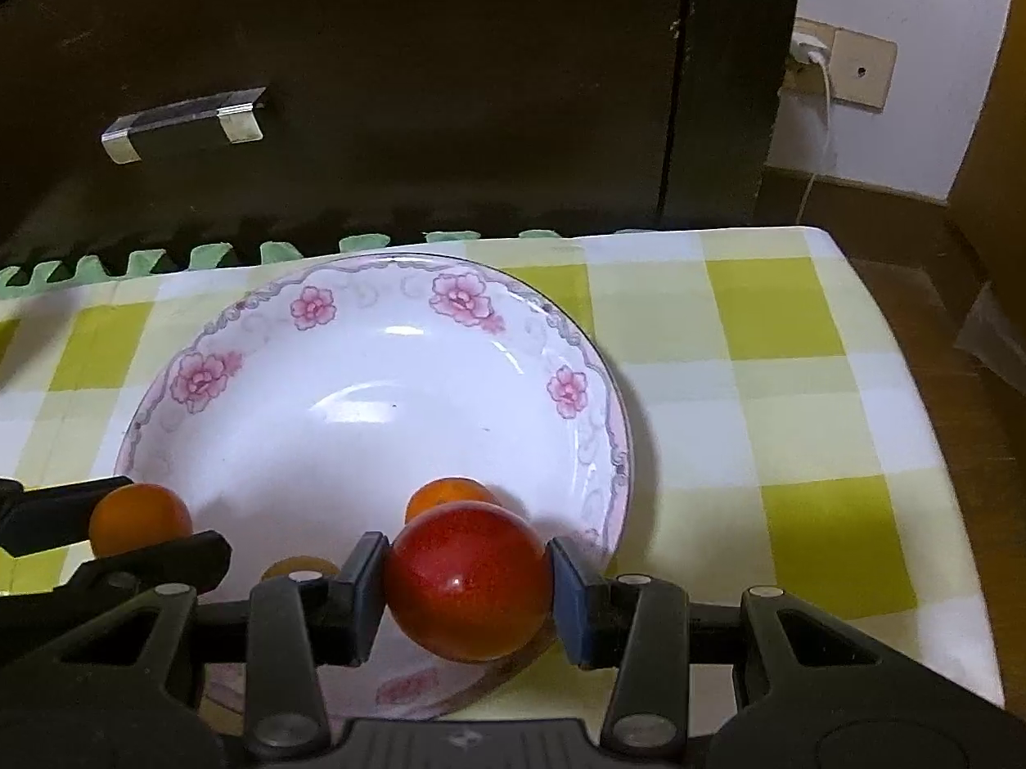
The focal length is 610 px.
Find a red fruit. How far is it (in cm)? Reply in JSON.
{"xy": [470, 587], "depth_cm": 11.9}
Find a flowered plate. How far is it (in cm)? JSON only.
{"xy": [370, 376], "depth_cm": 24.2}
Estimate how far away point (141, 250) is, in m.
0.321
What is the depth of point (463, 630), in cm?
11.9
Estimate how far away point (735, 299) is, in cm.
24.8
